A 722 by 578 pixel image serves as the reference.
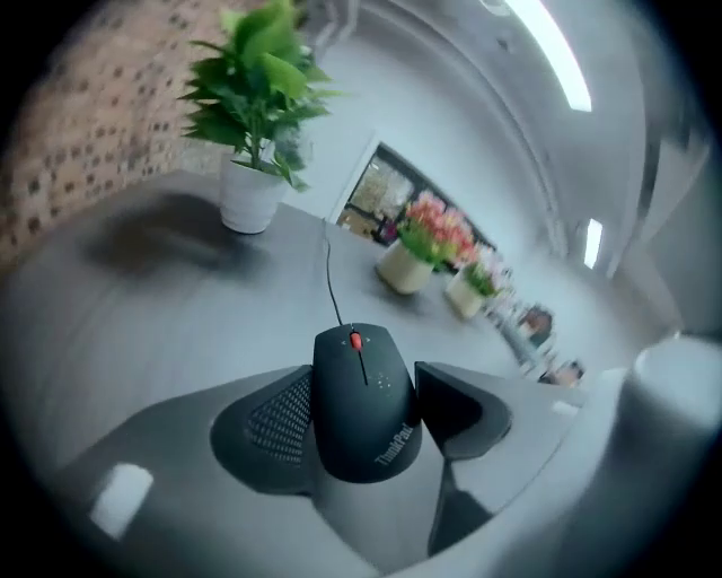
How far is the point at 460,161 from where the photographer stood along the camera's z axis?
1.868 m

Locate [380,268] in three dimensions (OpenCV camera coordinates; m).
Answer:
(0.041, -0.041, 0.368)

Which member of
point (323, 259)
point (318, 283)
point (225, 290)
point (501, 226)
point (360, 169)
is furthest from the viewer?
point (501, 226)

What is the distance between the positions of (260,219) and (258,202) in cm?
3.1

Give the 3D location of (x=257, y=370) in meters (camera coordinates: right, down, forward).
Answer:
(-0.089, 0.072, 0.124)

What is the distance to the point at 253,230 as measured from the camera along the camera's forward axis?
0.240 metres

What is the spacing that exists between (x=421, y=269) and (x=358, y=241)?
21.5 centimetres

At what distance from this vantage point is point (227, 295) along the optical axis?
0.155 metres

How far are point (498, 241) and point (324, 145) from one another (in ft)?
11.961

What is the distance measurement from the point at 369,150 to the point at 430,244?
79.26 inches

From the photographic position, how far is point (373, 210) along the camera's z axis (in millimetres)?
2359

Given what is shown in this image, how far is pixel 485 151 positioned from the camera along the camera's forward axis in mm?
1765

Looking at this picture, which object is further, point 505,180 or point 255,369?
point 505,180

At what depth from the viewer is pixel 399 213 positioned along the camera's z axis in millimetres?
2475

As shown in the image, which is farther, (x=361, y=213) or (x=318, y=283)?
(x=361, y=213)

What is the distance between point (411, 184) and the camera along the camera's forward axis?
219.5cm

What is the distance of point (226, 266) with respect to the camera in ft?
0.583
